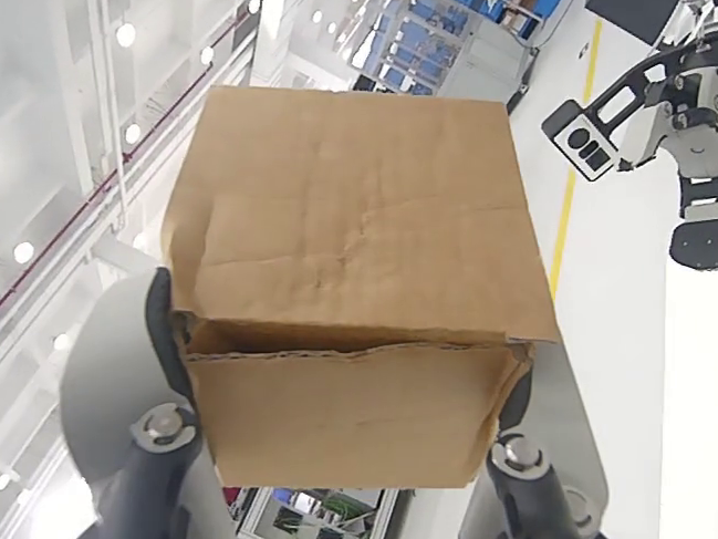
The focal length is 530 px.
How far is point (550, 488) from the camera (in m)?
0.083
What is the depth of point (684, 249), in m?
0.399
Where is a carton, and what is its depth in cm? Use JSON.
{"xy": [361, 232], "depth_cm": 10.8}
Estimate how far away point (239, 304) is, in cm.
9.9
